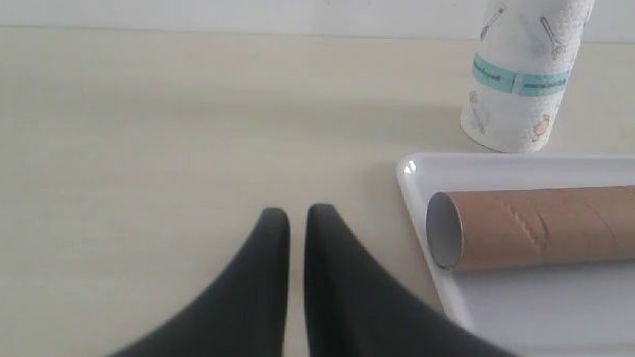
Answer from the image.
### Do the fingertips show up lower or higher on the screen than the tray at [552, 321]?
higher

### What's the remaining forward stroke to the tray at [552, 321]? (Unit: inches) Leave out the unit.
6.2

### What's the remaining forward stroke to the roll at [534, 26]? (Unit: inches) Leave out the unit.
12.4

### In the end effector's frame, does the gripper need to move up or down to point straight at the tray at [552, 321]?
down

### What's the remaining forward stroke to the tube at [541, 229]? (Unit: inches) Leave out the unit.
7.2

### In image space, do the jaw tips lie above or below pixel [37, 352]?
above

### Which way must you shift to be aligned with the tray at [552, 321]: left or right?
right

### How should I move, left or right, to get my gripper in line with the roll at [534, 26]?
right

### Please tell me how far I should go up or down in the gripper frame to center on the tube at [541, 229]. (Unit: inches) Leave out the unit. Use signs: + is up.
-4.0

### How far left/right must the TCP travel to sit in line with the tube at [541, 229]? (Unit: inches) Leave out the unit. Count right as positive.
+5.9

